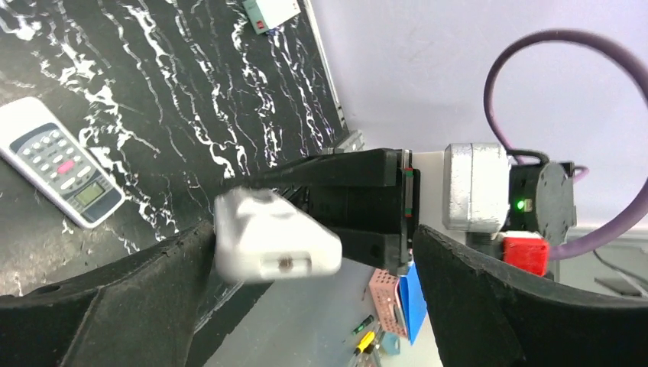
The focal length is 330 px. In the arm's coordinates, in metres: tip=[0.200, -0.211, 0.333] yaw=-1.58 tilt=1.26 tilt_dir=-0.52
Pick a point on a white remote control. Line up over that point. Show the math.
White remote control: pixel (41, 149)
Spot straight below the gripper: (43, 222)
Offset right in the picture ~ -0.012 m
Offset up in the picture ~ 0.069 m
Picture right, in the arm's axes = (cos(yaw), sin(yaw)) = (cos(-1.58), sin(-1.58)) = (-0.009, -1.000)
Picture up, in the arm's axes = (-sin(yaw), cos(yaw)) = (1.000, -0.009)
Move = offset right * picture right + offset up * picture up = -0.012 * (-0.009, -1.000) + 0.069 * (1.000, -0.009) = (0.069, 0.011) m
New position = tip + move = (0.200, -0.211) + (0.069, 0.011) = (0.269, -0.200) m
Distance to move = sqrt(0.069**2 + 0.011**2) = 0.070 m
Lined up already (within 0.02 m)? 0.070 >= 0.02, so no
